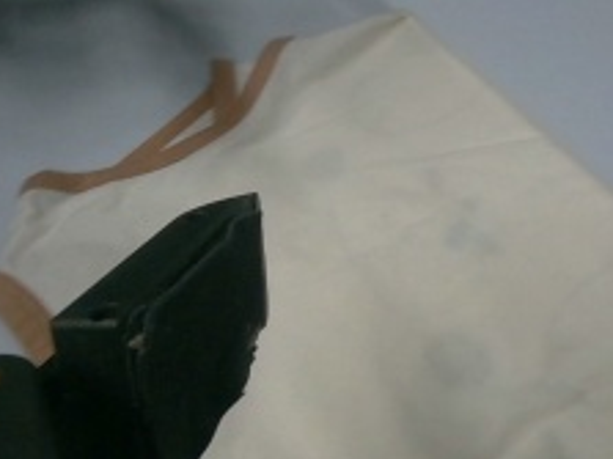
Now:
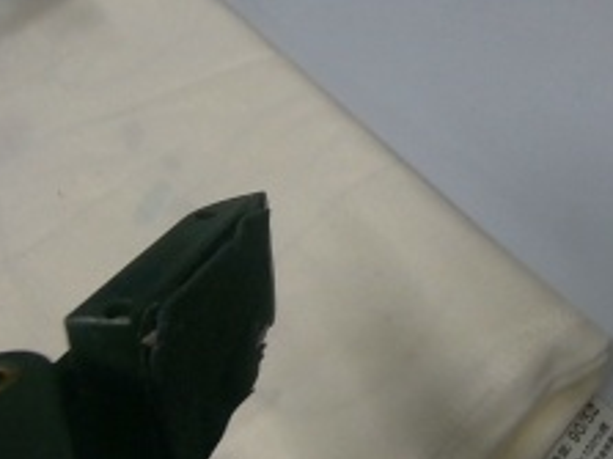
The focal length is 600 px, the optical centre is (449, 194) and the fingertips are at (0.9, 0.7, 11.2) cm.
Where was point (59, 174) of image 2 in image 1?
[378, 199]
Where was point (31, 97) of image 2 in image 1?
[343, 132]
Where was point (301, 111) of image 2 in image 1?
[575, 184]
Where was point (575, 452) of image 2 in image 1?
out of view
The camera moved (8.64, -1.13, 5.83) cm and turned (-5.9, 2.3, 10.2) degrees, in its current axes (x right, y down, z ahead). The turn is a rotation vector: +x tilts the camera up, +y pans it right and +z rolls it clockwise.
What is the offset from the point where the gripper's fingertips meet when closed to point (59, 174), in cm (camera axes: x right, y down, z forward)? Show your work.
Same point in image 1: (378, 199)
Lens distortion: small
Without the rotation = (378, 199) rotated by (5.9, -2.3, -10.2) degrees = (350, 152)
Disparity in x = 350 - 59 = 291 px
Pixels from centre = 350 - 449 = -99 px
Depth = (focal length * move right - pixels from centre * move ahead) / disparity = (600 * 8.64 - (-99) * 5.83) / 291 = (5184 - (-577.17)) / 291 = 5761.17 / 291 = 19.8 cm
Right of the camera = (x - centre x) * depth / focal length = (59 - 449) * 19.8 / 600 = -12.9 cm
Down from the camera = (y - centre y) * depth / focal length = (174 - 194) * 19.8 / 600 = -0.7 cm
From the fingertips = (right, down, depth) - fingertips = (-12.9, -0.7, 19.8) - (0.9, 0.7, 11.2) = (-13.8, -1.4, 8.6) cm
Would closing now pinch that exact spot? no
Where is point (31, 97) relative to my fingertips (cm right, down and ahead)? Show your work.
Same point in image 1: (343, 132)
Lens distortion: small
Without the rotation = (343, 132) rotated by (5.9, -2.3, -10.2) degrees = (301, 91)
Disparity in x = 301 - 31 = 270 px
Pixels from centre = 301 - 449 = -148 px
Depth = (focal length * move right - pixels from centre * move ahead) / disparity = (600 * 8.64 - (-148) * 5.83) / 270 = (5184 - (-862.84)) / 270 = 6046.84 / 270 = 22.4 cm
Right of the camera: about -15.8 cm
Down from the camera: about -3.7 cm
From the fingertips = (right, down, depth) - fingertips = (-15.8, -3.7, 22.4) - (0.9, 0.7, 11.2) = (-16.7, -4.4, 11.2) cm
Would closing now pinch that exact spot? no
